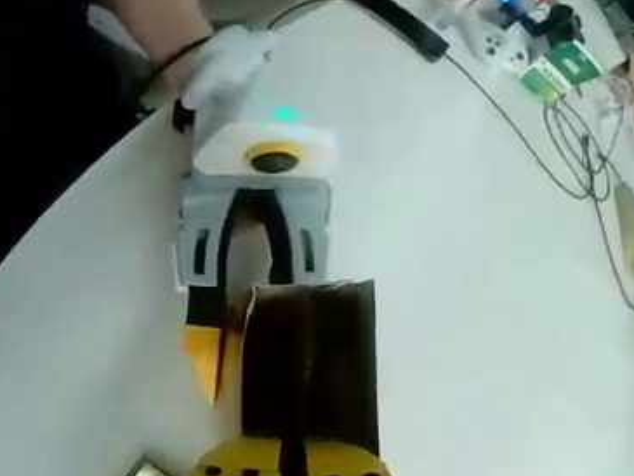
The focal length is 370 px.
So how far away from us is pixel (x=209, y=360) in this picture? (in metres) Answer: 0.190 metres
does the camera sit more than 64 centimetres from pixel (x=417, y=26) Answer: No
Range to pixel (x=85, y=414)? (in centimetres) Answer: 19.1 centimetres
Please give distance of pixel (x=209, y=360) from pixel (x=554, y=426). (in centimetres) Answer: 41.3 centimetres
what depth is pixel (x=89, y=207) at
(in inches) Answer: 9.4 inches
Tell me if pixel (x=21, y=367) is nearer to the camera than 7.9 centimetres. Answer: No
